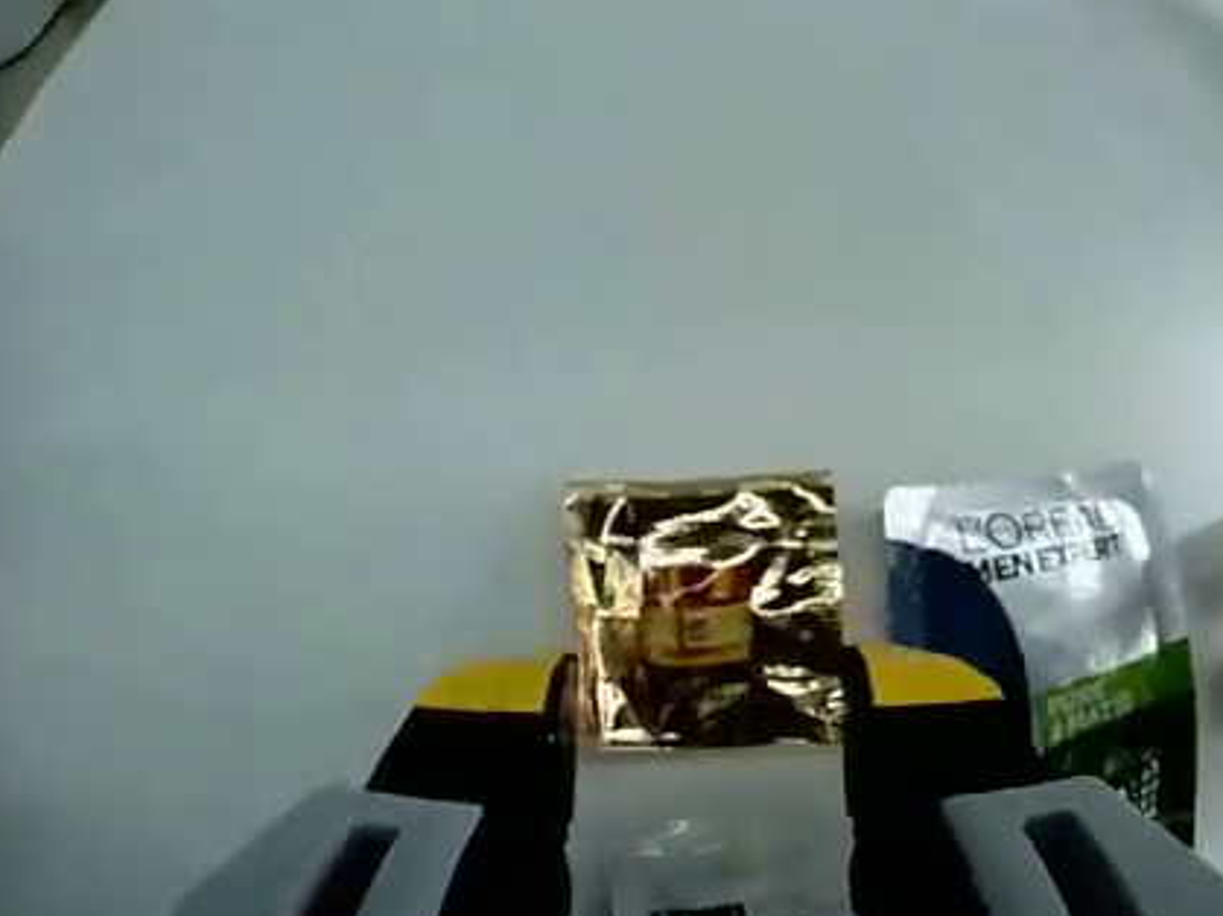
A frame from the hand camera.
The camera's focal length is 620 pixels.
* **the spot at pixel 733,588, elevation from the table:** 18 millimeters.
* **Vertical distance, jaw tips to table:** 17 millimeters.
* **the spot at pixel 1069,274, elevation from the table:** 0 millimeters.
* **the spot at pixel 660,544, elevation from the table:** 16 millimeters.
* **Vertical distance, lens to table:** 150 millimeters.
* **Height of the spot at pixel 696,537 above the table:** 17 millimeters.
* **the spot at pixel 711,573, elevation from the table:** 17 millimeters.
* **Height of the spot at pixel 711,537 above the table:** 17 millimeters.
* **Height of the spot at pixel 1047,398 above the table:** 0 millimeters.
